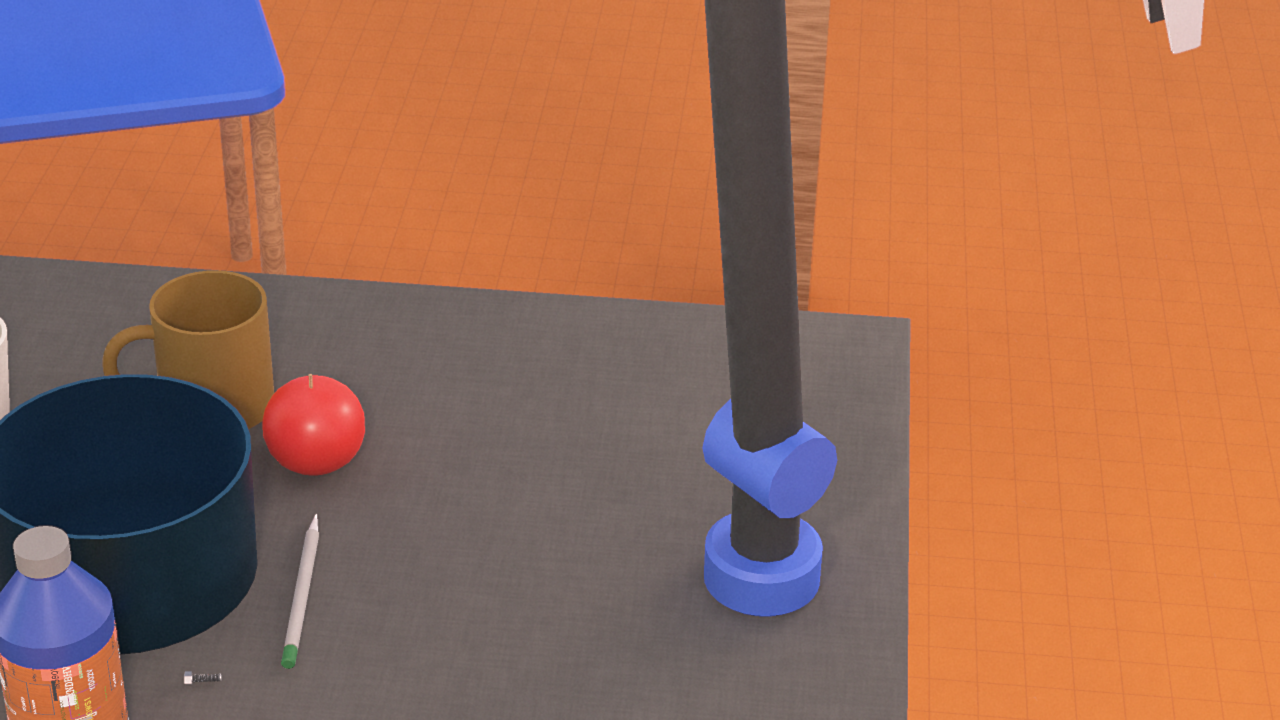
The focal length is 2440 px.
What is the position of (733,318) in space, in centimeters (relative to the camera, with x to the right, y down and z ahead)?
(5.5, -2.4, 143.7)

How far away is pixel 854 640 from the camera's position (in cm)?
153.9

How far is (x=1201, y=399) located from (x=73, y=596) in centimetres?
192.5

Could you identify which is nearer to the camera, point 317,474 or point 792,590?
point 792,590

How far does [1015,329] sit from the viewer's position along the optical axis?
10.230 feet

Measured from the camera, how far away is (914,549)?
2752 mm

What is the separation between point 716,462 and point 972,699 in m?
1.111

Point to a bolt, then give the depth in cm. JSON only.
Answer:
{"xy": [199, 678], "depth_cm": 149.1}

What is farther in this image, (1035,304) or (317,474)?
(1035,304)

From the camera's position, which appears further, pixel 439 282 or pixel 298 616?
pixel 439 282

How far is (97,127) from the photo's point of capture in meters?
2.615

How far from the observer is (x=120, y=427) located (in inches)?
63.56

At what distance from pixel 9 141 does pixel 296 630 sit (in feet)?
4.052

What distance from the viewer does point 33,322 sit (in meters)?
1.810

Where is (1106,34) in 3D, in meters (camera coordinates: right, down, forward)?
(0.726, -0.506, 3.792)

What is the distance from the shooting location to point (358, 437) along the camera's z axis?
164.9 centimetres

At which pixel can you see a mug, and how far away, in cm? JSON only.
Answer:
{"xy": [209, 354], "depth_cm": 166.0}

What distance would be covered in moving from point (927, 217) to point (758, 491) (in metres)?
1.889

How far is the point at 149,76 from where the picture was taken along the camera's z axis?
2.668m
